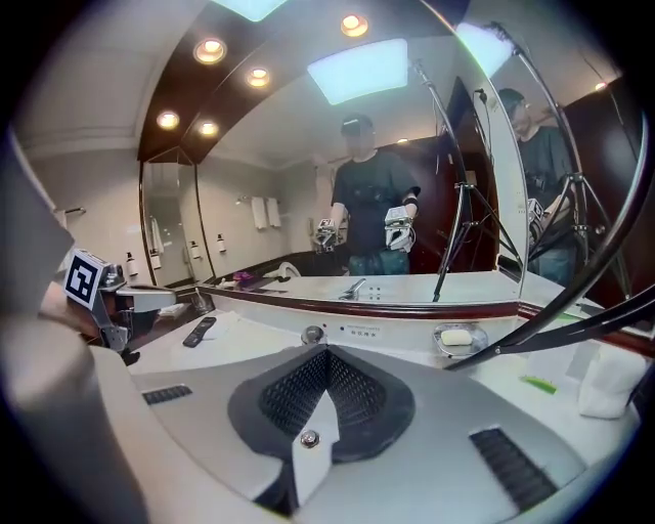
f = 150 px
What's the range from the camera to the spot at (203, 295) (meters)? Roughly 0.77 m.
Compare the depth of the spot at (272, 202) and the spot at (227, 239); which is closer to the camera? I'd say the spot at (227, 239).
which is nearer, the spot at (374, 190) or the spot at (384, 136) The spot at (374, 190) is nearer.
How much distance separates the camera from the spot at (228, 160) (meters)? 1.35 m from the camera.
Report the depth value at the spot at (261, 142). (in meters) I'd estimate 1.42 m.
What is the direct line distance between the spot at (228, 160) and the spot at (261, 142) (meters)? Approximately 0.42 m.
